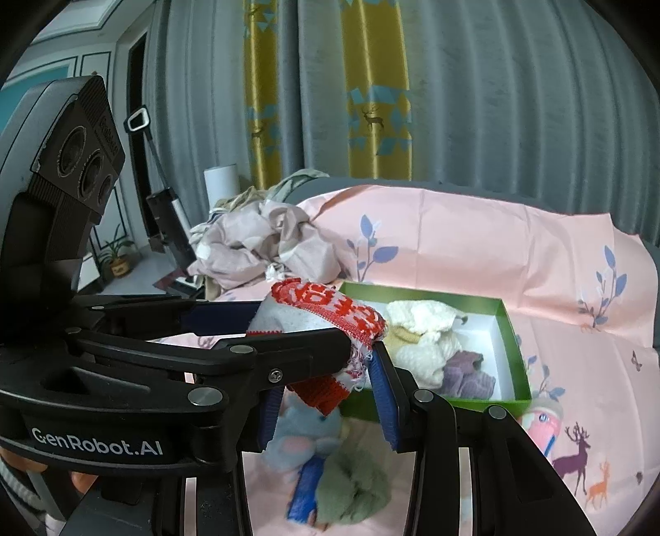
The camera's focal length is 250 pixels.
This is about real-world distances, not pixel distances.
Report the point-to-point distance between the spot at pixel column 497, row 199 and the spot at pixel column 452, row 124. ~44.8 cm
Does the gap between the lens and the spot at pixel column 452, row 124 exceed 40 cm? yes
What distance separates the spot at pixel column 252, row 476 from the spot at pixel column 334, row 133? ~104.2 cm
The spot at pixel column 228, row 281 — depth? ~53.9 cm
I'd like the distance from the camera to the spot at pixel column 497, row 199. ~45.8 cm
Checking: how far is the spot at pixel column 334, row 133 from my camera right now? ~87.6 cm
